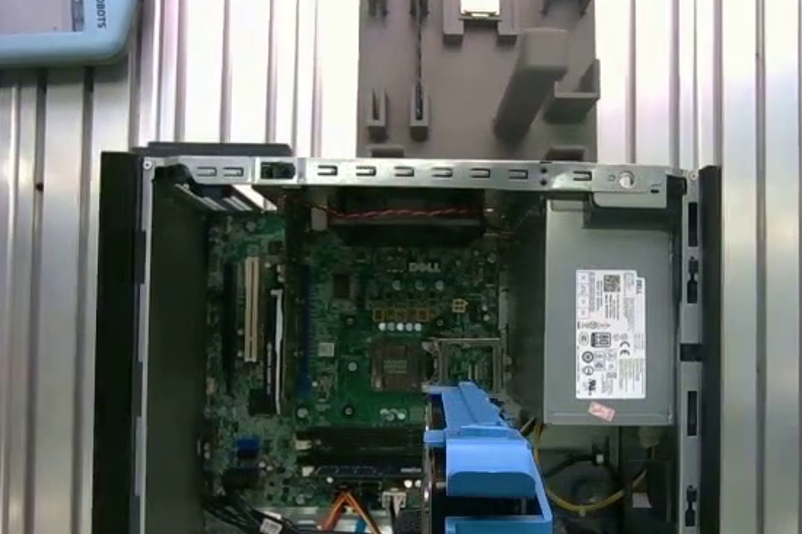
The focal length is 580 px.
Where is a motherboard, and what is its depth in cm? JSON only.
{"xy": [331, 331], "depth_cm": 48.5}
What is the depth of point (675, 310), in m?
0.347
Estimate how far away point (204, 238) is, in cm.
47.6
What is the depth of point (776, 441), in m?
0.514
